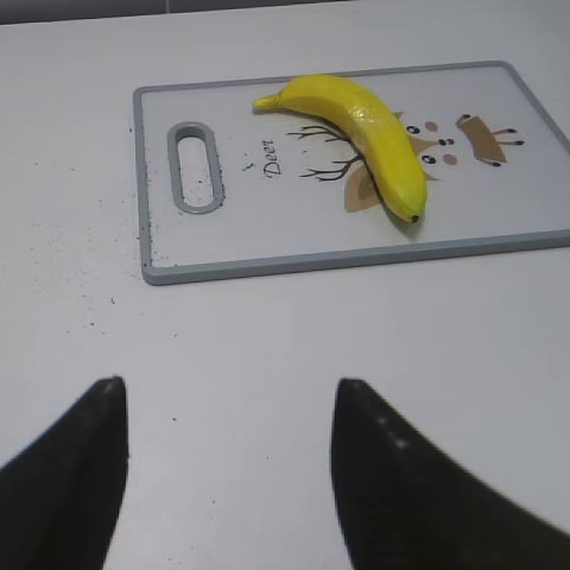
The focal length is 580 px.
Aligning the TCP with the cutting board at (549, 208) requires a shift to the right.
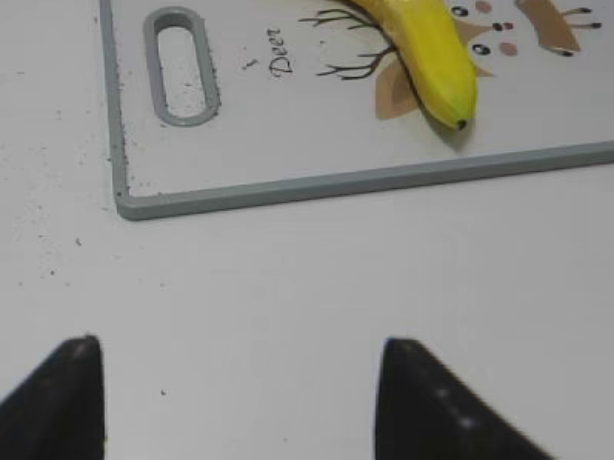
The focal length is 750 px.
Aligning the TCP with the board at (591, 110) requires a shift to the right.
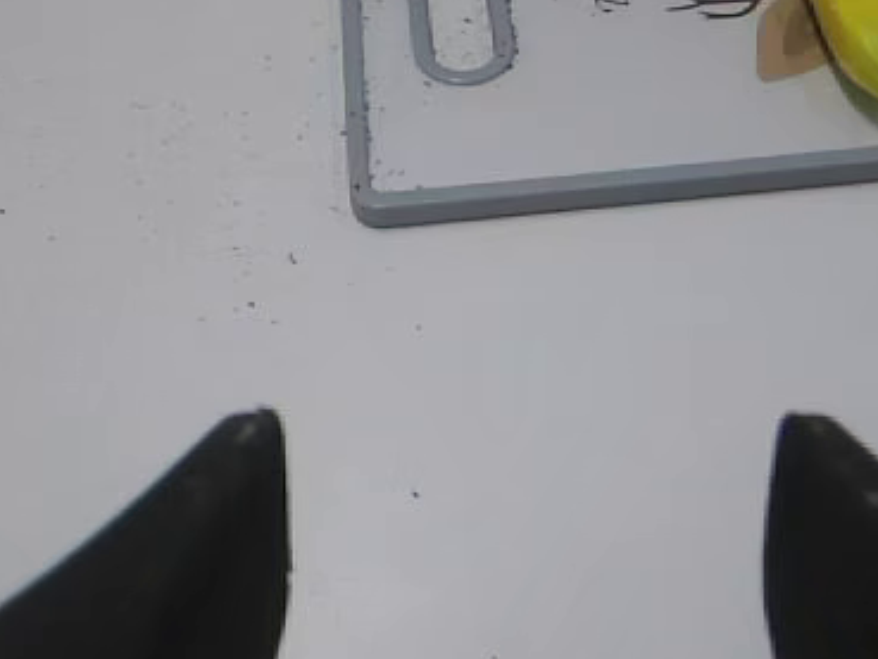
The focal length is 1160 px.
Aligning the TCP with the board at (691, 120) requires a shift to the right.
